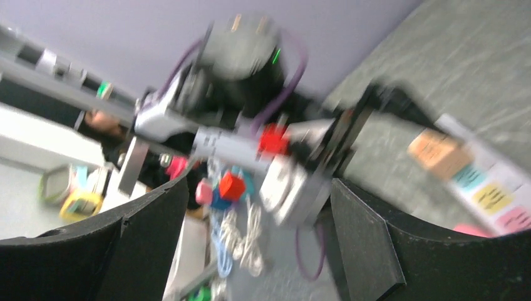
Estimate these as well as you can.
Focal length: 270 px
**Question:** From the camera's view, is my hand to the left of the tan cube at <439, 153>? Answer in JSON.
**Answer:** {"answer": true}

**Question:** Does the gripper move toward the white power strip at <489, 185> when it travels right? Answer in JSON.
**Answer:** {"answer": true}

